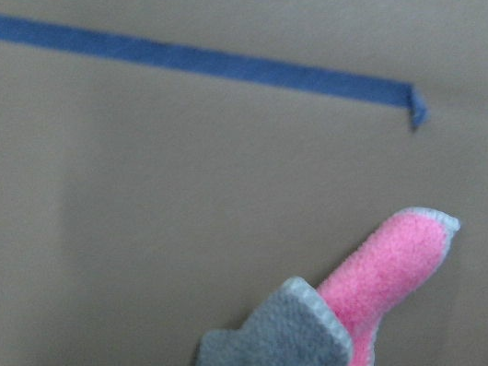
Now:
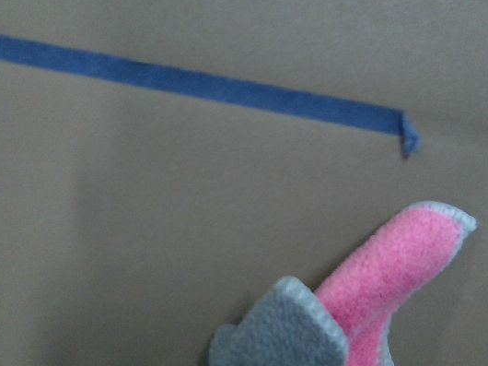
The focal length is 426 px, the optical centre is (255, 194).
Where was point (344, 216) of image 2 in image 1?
[358, 187]
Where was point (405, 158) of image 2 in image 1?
[413, 130]
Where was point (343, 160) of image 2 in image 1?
[356, 133]
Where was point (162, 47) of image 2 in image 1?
[180, 27]
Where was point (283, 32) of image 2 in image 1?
[296, 12]
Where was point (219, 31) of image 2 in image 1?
[235, 11]
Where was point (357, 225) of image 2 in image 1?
[371, 196]
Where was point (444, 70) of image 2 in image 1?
[449, 45]
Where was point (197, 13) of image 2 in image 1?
out of view
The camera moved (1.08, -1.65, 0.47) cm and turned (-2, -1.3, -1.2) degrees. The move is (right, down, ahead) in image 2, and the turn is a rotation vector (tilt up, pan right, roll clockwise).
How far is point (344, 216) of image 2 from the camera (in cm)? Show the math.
Match in image 1: (358, 187)
Lens distortion: small
Without the rotation = (358, 187) rotated by (2, 1.3, 1.2) degrees = (369, 174)
Shift in y = 174 - 216 = -42 px
Pixels from centre = 174 - 194 = -20 px
Depth = (focal length * move down - pixels from centre * move ahead) / shift = (426 * (-1.65) - (-20) * 0.47) / (-42) = (-702.9 - (-9.4)) / (-42) = -693.5 / (-42) = 16.5 cm
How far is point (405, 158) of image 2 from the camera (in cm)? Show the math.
Match in image 1: (413, 130)
Lens distortion: small
Without the rotation = (413, 130) rotated by (2, 1.3, 1.2) degrees = (427, 118)
Shift in y = 118 - 158 = -40 px
Pixels from centre = 118 - 194 = -76 px
Depth = (focal length * move down - pixels from centre * move ahead) / shift = (426 * (-1.65) - (-76) * 0.47) / (-40) = (-702.9 - (-35.72)) / (-40) = -667.18 / (-40) = 16.7 cm
